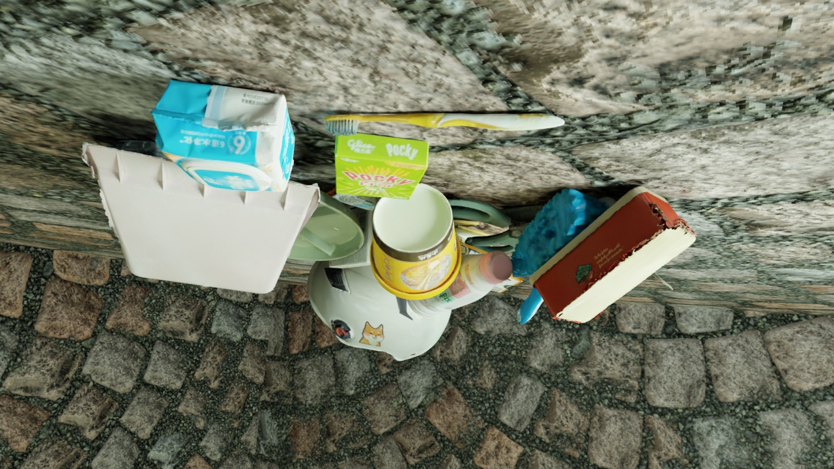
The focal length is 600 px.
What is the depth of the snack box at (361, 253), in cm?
91.2
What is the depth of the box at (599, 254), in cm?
66.6
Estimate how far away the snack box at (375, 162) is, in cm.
60.8
